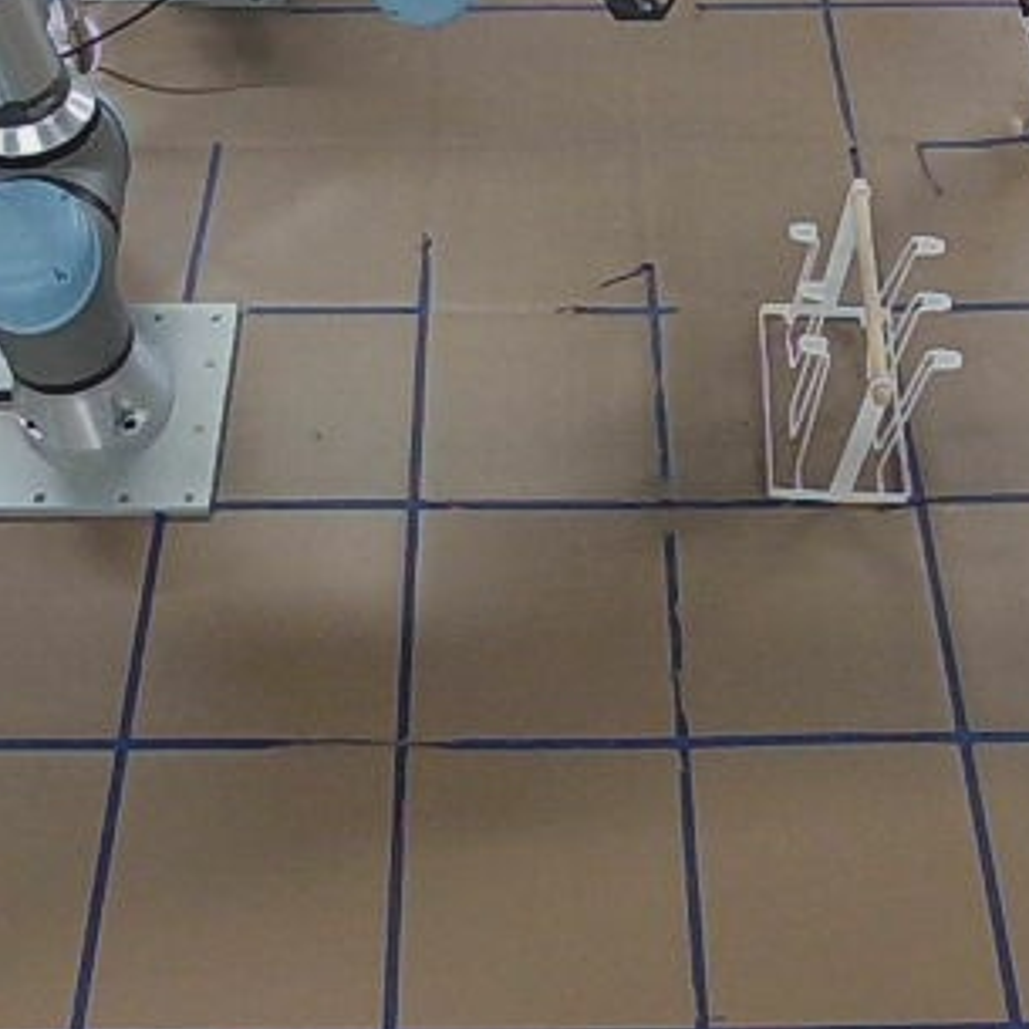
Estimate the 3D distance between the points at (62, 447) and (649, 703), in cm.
60.6
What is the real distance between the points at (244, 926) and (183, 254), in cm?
72.7
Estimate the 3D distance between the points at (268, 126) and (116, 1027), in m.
0.990
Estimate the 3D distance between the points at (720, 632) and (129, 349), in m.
0.594
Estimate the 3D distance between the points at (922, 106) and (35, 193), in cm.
98.2
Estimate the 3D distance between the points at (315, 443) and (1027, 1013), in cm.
79.6
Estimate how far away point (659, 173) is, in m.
1.395
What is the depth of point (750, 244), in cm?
134.2
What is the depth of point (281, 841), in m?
1.021
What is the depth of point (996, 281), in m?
1.307
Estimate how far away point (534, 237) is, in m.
1.347
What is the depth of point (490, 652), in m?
1.103
